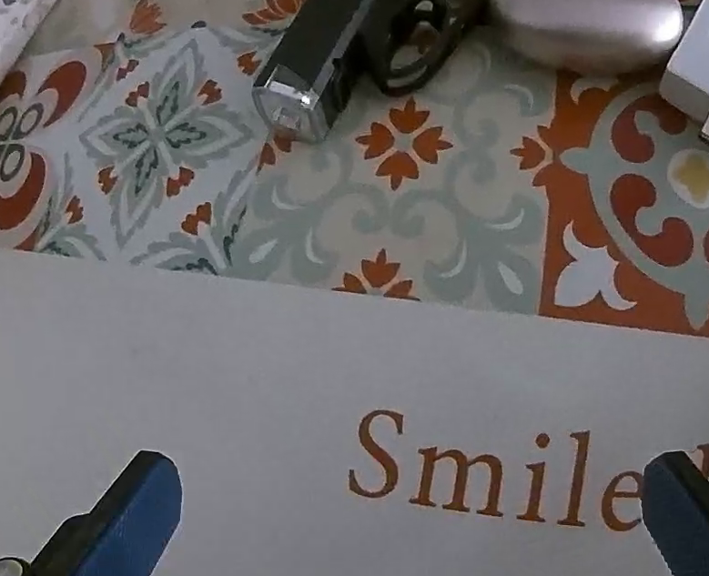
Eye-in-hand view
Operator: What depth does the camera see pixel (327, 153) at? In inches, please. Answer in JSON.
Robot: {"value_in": 6.9}
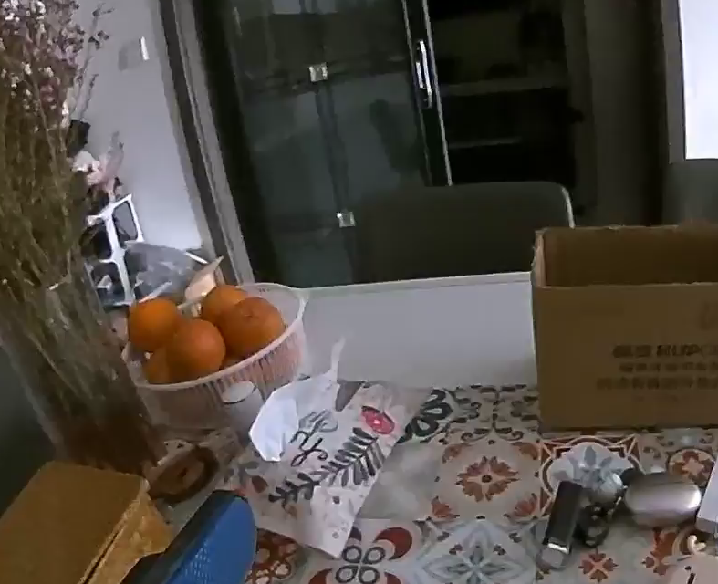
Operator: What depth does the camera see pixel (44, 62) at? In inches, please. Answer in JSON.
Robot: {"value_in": 16.7}
